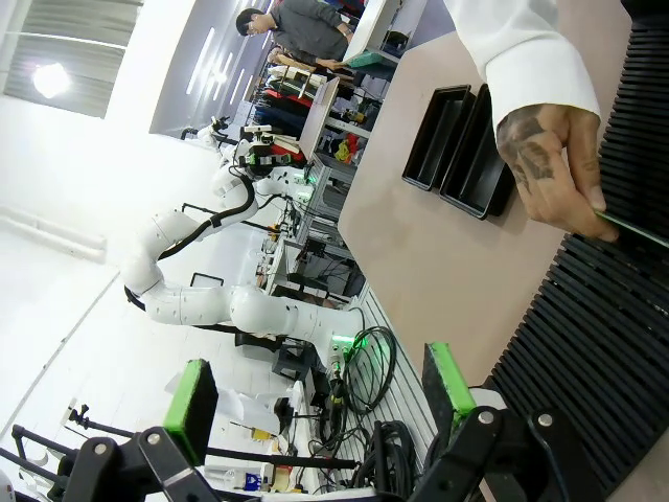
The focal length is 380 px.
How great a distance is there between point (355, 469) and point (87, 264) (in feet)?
14.69

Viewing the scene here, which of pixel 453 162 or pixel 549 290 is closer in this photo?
pixel 549 290

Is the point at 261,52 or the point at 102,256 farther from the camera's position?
the point at 261,52

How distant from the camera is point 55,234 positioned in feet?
12.55

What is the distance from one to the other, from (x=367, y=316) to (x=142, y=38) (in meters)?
4.13

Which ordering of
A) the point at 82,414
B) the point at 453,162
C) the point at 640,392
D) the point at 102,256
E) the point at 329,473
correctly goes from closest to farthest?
the point at 640,392 → the point at 453,162 → the point at 82,414 → the point at 329,473 → the point at 102,256

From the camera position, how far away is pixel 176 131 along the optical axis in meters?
4.75

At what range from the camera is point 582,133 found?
214 millimetres

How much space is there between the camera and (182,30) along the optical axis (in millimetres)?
3454

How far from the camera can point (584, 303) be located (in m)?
0.27

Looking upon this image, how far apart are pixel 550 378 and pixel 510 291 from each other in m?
0.13

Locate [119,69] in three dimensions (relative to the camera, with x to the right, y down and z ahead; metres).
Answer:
(-2.446, -2.142, 3.426)

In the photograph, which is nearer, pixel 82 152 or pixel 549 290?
pixel 549 290

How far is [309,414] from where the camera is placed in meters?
1.20

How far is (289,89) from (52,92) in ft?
7.77

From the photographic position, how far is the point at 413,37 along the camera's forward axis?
149.15 inches

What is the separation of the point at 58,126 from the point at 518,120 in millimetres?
4952

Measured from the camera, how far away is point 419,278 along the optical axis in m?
0.60

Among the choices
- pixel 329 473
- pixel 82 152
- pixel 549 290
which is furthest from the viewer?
pixel 82 152

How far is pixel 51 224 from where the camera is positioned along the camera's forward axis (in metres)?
3.76

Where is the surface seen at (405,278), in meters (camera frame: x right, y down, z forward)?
(0.120, 0.034, 0.645)

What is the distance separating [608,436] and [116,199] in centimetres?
472.6

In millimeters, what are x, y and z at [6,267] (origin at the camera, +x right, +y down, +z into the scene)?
(-3794, 97, 3185)
